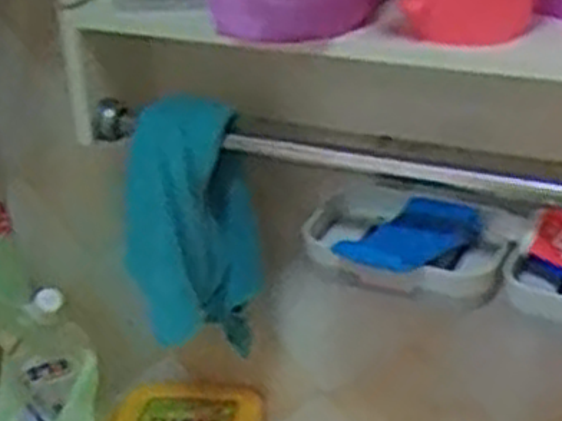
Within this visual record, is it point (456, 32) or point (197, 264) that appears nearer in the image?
point (456, 32)

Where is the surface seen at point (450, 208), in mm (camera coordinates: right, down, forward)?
(111, -1, 703)

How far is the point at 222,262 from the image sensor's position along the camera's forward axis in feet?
2.398

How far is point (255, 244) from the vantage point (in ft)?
2.501

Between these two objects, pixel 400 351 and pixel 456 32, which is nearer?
pixel 456 32

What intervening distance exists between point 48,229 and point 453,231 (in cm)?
44.9

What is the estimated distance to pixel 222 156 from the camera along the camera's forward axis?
0.696 metres

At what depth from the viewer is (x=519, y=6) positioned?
1.926 feet

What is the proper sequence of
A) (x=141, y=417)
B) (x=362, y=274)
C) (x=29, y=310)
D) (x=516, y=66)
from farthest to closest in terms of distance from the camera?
(x=141, y=417), (x=29, y=310), (x=362, y=274), (x=516, y=66)

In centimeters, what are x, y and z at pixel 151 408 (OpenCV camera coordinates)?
(-10.8, 16.6, 86.8)

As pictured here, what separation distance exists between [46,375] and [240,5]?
40.7cm

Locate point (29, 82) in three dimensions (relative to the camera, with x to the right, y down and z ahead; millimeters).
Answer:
(-213, -109, 875)

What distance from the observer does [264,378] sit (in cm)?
88.5

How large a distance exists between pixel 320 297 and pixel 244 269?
7.8 cm

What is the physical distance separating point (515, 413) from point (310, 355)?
0.165 m

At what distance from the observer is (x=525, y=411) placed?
2.566ft

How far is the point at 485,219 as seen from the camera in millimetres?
701

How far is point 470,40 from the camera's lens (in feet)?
1.931

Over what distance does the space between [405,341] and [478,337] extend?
0.057 metres

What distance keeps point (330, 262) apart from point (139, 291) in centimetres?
14.2

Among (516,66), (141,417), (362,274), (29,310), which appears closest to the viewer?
(516,66)

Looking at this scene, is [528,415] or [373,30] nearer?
[373,30]

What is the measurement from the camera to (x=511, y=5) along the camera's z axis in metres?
0.583
